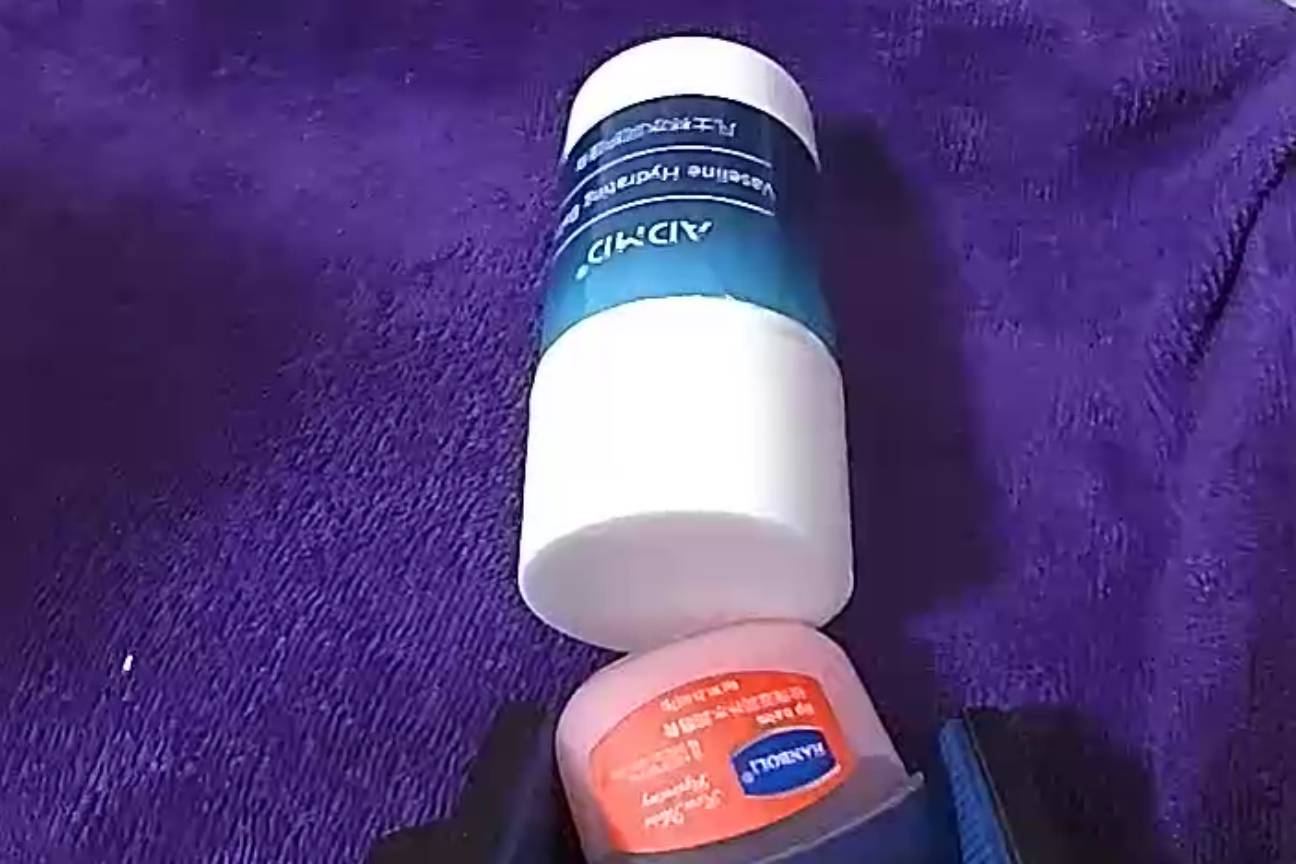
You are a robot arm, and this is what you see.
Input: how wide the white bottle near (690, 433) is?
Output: 3.2 centimeters
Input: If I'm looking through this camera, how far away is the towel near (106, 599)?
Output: 13.8 centimeters
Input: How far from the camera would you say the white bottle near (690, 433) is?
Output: 11.1 centimeters
